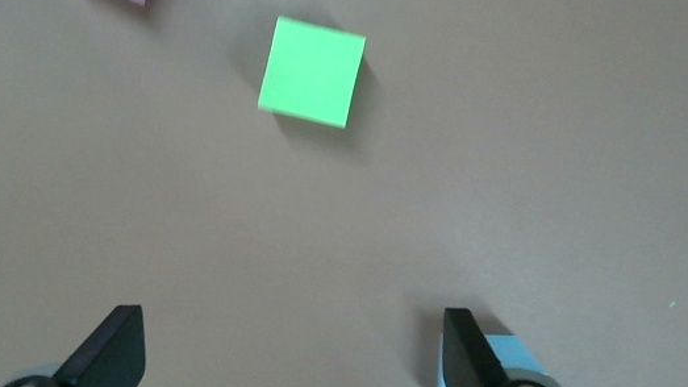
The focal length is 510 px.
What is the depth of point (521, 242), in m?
0.405
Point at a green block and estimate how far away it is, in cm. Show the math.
Position in the image: (313, 59)
Edges: (301, 117), (322, 27)
Size in pixels = sqrt((322 - 301)^2 + (117 - 27)^2) = 92 px
True size ≈ 6.1 cm
Depth = focal length * true size / size in pixels = 510 * 6.1 / 92 = 33.8 cm
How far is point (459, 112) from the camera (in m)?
0.400
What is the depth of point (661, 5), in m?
0.392
